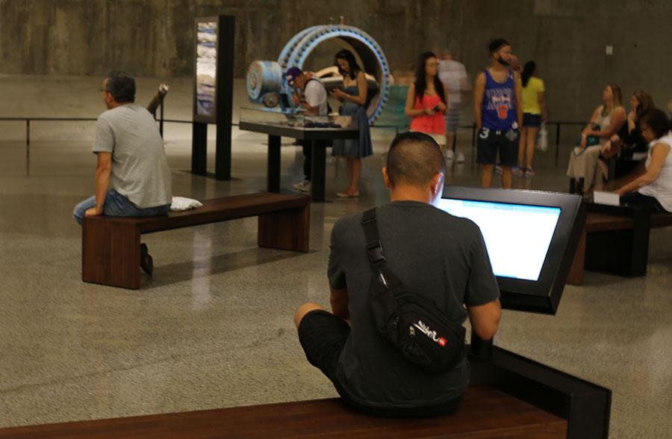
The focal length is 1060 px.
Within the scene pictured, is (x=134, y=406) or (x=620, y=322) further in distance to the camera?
(x=620, y=322)

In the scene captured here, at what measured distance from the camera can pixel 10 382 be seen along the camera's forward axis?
4.69 m

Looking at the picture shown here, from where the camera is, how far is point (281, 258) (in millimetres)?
7758

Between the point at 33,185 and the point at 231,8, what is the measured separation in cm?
1192

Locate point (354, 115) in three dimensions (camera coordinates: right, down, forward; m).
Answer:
(0.19, -1.06, 10.84)

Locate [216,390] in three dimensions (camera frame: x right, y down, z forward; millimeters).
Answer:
(-524, 749, 4664)

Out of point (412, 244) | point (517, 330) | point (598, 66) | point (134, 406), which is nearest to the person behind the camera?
point (412, 244)

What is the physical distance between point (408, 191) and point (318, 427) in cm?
73

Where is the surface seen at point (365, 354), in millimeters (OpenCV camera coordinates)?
(86, 392, 3088)

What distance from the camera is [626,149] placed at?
9.97m

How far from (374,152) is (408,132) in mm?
14114

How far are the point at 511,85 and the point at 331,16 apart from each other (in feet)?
46.7

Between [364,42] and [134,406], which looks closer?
[134,406]

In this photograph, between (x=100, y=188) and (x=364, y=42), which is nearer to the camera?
(x=100, y=188)

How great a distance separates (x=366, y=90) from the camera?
10609mm

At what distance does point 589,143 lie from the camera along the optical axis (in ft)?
38.2

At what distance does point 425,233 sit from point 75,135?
16.8 m

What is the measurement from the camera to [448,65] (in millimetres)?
16047

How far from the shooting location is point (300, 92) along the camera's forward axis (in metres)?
11.9

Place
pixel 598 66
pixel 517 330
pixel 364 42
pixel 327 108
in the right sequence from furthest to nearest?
pixel 598 66 > pixel 364 42 > pixel 327 108 > pixel 517 330

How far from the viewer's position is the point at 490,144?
372 inches

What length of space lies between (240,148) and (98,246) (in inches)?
433

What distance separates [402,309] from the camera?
2920 millimetres
